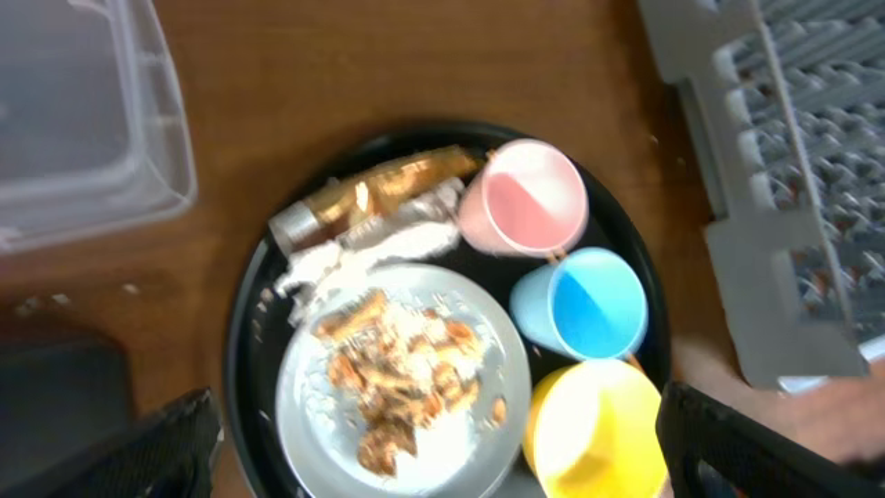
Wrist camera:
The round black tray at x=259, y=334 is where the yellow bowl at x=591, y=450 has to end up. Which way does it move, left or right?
Left.
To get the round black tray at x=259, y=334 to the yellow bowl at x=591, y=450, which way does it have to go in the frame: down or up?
Down.
